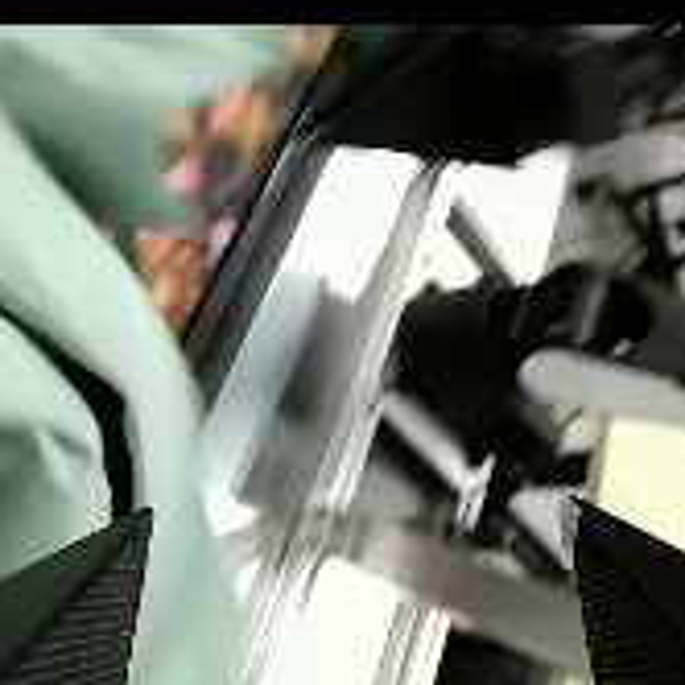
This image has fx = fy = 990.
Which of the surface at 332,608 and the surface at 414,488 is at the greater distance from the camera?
The surface at 414,488.
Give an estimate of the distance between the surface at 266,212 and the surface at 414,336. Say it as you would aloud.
Fourteen centimetres.
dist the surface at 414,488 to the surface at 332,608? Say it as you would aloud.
Thirteen centimetres.
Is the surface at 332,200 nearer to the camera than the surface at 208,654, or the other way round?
The surface at 208,654.
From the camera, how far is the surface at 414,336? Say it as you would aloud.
Seventy centimetres.
